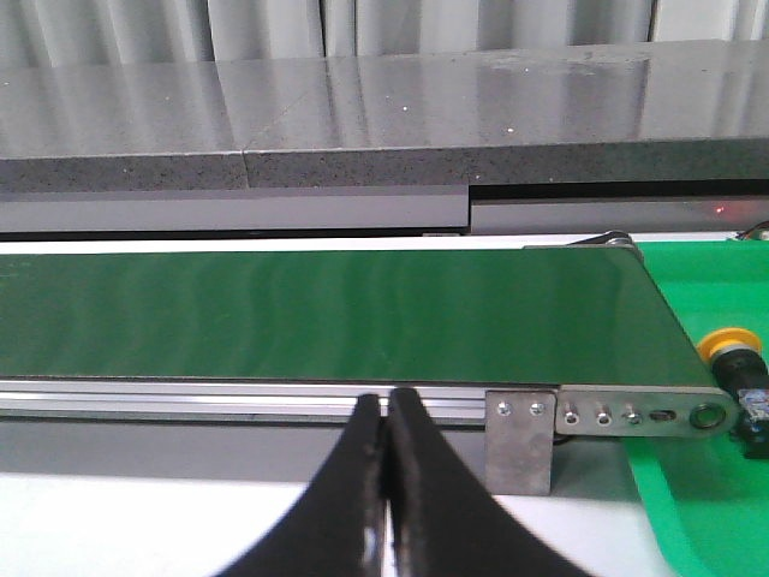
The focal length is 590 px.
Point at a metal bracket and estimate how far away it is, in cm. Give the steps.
Position in the image: (520, 439)
Edges: (484, 441), (553, 443)
Size in the image = √((553 − 484)² + (443 − 441)²) = 69 px
Real size ≈ 3.4 cm
Depth = focal length × real size ÷ size in the image = 590 × 3.4 ÷ 69 = 29.1 cm
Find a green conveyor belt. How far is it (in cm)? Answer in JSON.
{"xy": [325, 313], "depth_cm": 35.6}
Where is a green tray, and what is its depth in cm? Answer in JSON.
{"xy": [708, 506], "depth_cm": 29.9}
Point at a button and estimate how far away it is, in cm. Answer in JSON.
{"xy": [735, 367], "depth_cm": 34.7}
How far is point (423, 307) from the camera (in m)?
0.356
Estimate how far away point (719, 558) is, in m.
0.274
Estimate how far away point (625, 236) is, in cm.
42.1
